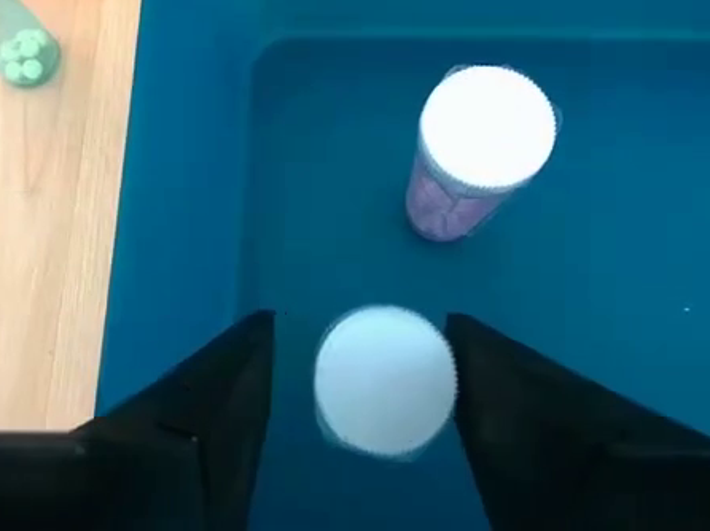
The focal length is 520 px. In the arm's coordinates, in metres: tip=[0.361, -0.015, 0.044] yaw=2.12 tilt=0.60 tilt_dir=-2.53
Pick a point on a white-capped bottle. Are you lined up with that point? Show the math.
White-capped bottle: pixel (386, 380)
Going straight down, the gripper lands at: (362, 339)
Error right in the image ≈ 0.003 m
Error up in the image ≈ -0.008 m
Image right, in the arm's axes = (cos(yaw), sin(yaw)) = (cos(2.12), sin(2.12)) = (-0.522, 0.853)
Image up, in the arm's axes = (-sin(yaw), cos(yaw)) = (-0.853, -0.522)
Move = error right · image right + error up · image up = 0.003 · (-0.522, 0.853) + (-0.008) · (-0.853, -0.522) = (0.005, 0.007) m
Target = tip + move = (0.361, -0.015) + (0.005, 0.007) = (0.366, -0.008) m
Length of the move = √(0.005² + 0.007²) = 0.009 m
Lined up (within 0.02 m)? 0.009 < 0.02, so yes
